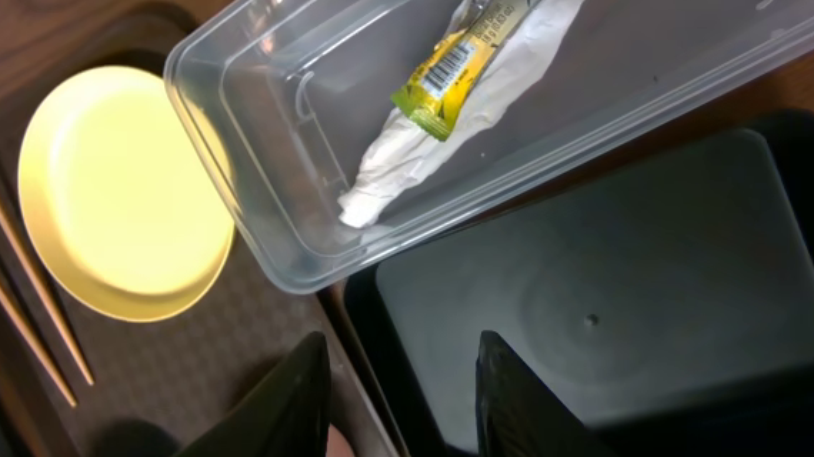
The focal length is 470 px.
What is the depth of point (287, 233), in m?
0.245
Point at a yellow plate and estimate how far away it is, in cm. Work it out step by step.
Pixel: (126, 217)
Endpoints: (58, 86), (174, 314)
Size in the image = √((174 - 58)² + (314 - 86)²) = 256 px
Physical size ≈ 18.4 cm
Depth = focal length · physical size / size in the image = 470 · 18.4 / 256 = 33.8 cm
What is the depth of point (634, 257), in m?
0.281
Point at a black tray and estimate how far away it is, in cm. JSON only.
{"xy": [663, 283], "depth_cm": 28.0}
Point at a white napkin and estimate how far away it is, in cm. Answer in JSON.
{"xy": [406, 154], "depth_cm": 28.1}
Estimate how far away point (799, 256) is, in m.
0.261
